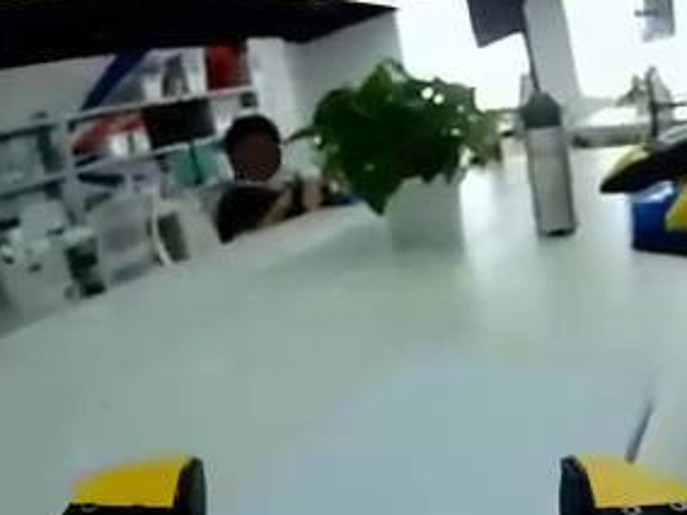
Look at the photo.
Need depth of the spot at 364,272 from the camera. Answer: 33.9 in
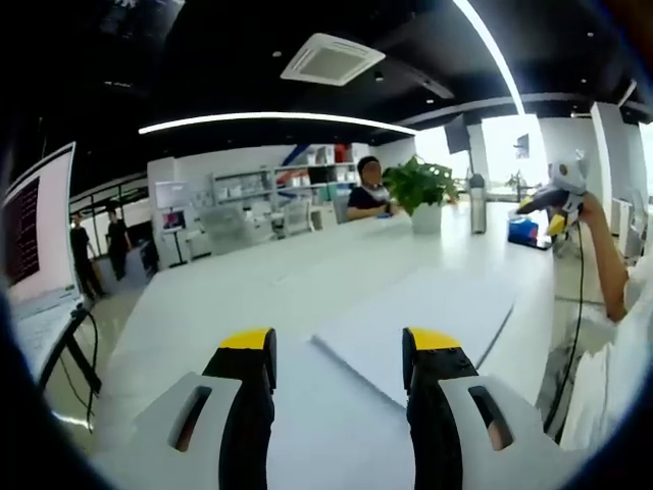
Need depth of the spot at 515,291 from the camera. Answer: 12.3 in
